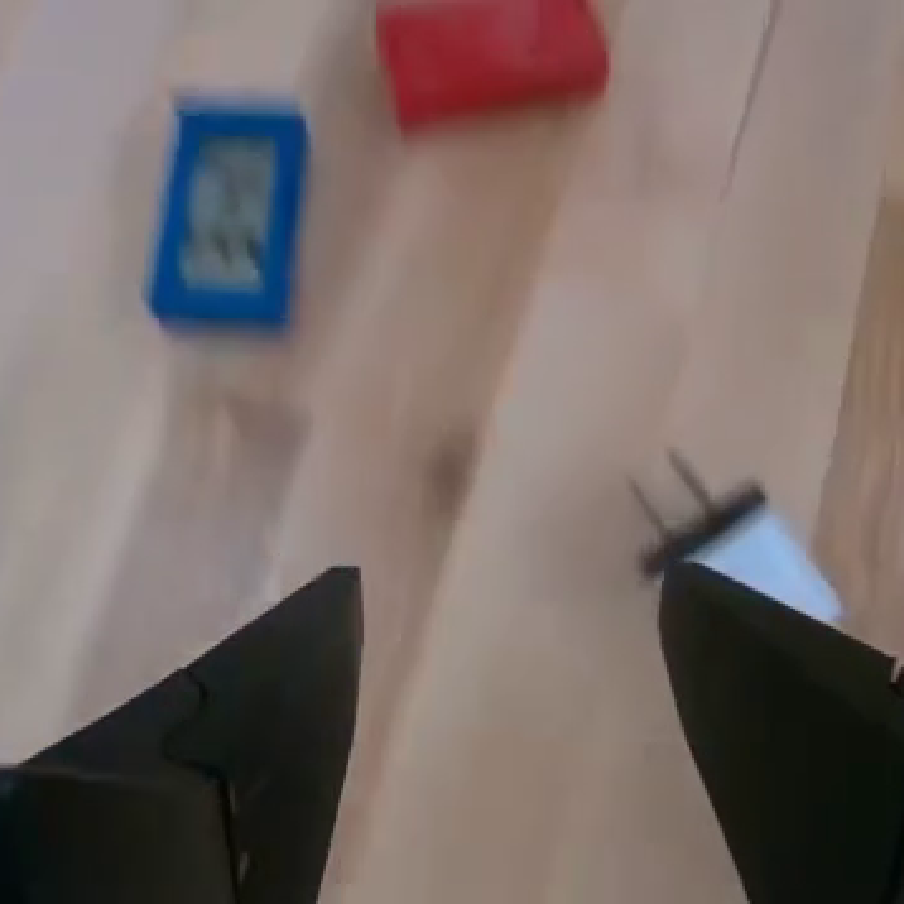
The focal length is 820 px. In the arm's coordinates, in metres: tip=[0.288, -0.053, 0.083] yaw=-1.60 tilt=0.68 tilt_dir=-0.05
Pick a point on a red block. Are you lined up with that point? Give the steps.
Red block: at (483, 54)
Going straight down, the gripper lands at: (483, 662)
Error right in the picture: about 0.001 m
Error up in the picture: about 0.165 m
Picture right, in the arm's axes = (cos(yaw), sin(yaw)) = (cos(-1.60), sin(-1.60)) = (-0.029, -1.000)
Picture up, in the arm's axes = (-sin(yaw), cos(yaw)) = (1.000, -0.029)
Move = error right * picture right + error up * picture up = 0.001 * (-0.029, -1.000) + 0.165 * (1.000, -0.029) = (0.165, -0.006) m
Goal = tip + move = (0.288, -0.053) + (0.165, -0.006) = (0.453, -0.059) m
Length of the move = sqrt(0.165^2 + (-0.006)^2) = 0.165 m
Lined up (within 0.02 m)? 0.165 >= 0.02, so no
